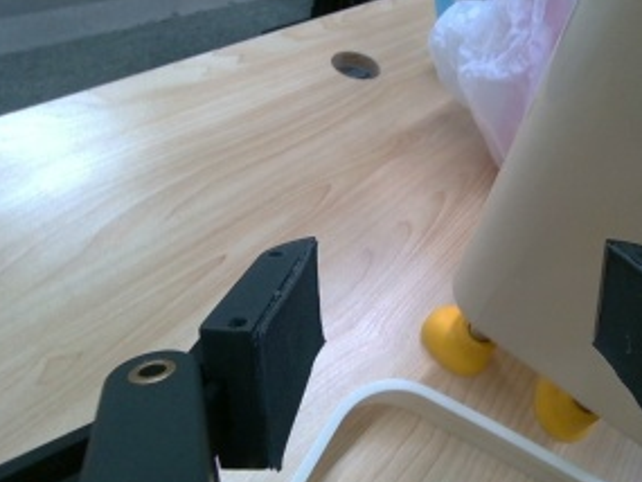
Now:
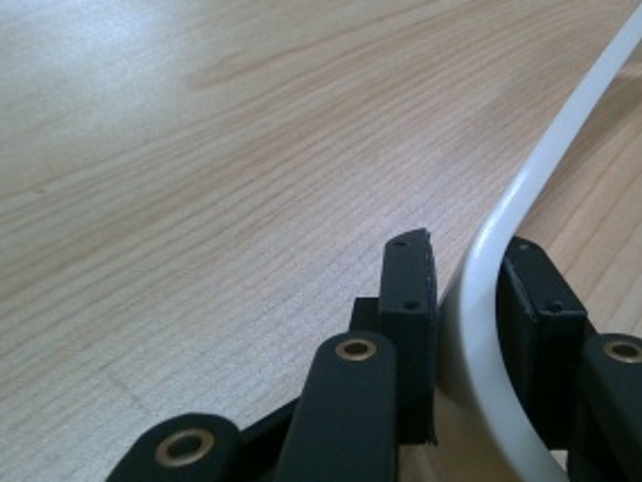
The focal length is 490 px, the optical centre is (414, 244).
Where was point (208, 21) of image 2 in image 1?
hidden
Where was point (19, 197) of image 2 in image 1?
out of view
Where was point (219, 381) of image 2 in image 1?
out of view
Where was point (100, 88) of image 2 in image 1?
out of view
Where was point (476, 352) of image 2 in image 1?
out of view
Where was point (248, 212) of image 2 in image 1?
out of view
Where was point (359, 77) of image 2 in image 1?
hidden
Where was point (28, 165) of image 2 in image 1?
out of view
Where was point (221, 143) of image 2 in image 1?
out of view
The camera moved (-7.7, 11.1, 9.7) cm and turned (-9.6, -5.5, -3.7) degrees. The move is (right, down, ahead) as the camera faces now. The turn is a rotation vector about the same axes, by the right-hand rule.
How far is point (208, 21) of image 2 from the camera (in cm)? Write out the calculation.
In image 1: hidden, so can't triangulate
Depth ≈ 14.6 cm
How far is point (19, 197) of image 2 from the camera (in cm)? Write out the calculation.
In image 1: out of view, so can't triangulate
Depth ≈ 10.8 cm
